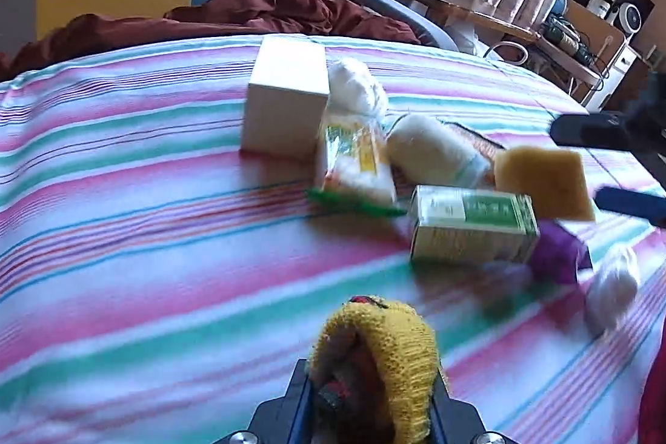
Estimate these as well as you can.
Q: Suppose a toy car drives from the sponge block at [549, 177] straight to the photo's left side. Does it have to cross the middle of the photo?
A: Yes
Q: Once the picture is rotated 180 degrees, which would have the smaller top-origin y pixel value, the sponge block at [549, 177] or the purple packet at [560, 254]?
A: The purple packet
